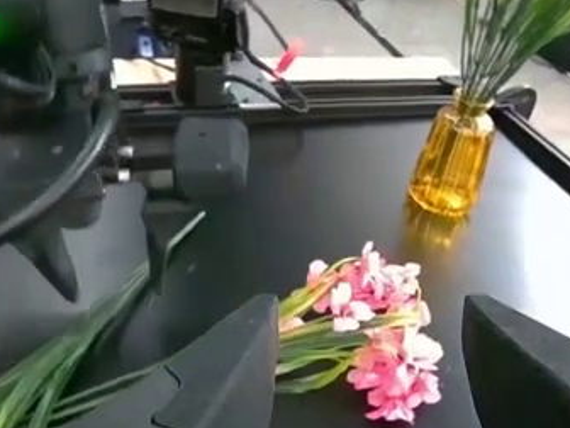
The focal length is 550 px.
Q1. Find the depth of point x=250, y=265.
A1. around 43.7 centimeters

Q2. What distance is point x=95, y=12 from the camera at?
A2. around 28.6 centimeters

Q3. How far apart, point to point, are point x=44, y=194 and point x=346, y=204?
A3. around 31.0 centimeters

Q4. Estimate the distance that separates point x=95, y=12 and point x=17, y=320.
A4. around 20.9 centimeters

